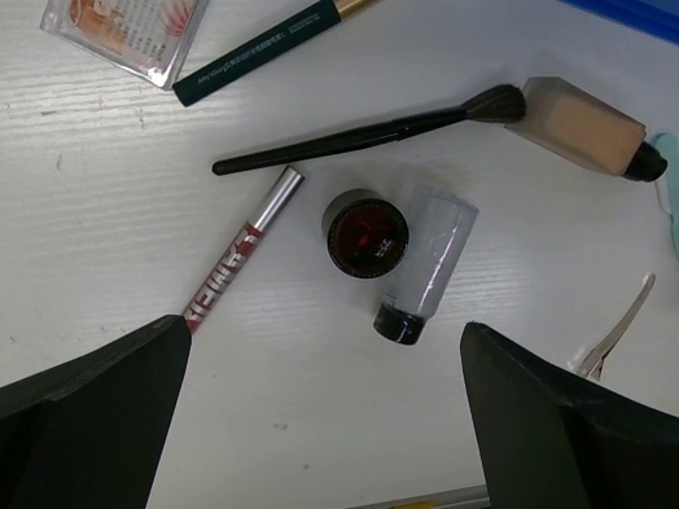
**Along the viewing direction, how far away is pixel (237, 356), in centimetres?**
About 32.3 centimetres

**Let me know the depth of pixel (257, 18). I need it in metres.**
About 0.265 metres

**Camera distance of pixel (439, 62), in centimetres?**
About 28.5 centimetres

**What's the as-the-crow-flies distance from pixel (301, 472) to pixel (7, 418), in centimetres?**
About 31.6 centimetres

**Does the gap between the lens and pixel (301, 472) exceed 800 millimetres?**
Nope

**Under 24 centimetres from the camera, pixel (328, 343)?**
Nope

